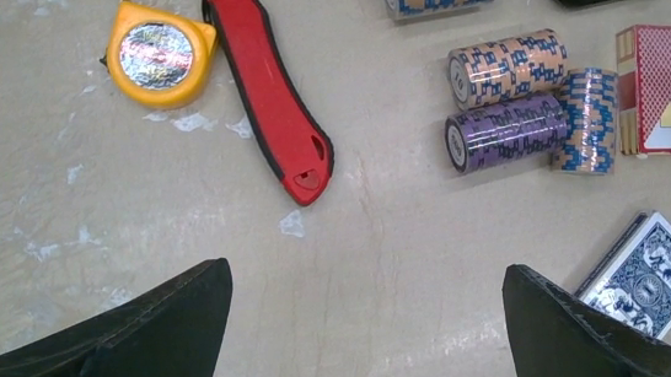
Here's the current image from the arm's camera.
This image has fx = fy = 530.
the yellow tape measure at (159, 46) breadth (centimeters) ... 5.7
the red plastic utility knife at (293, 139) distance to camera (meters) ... 0.320
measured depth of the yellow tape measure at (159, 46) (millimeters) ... 307
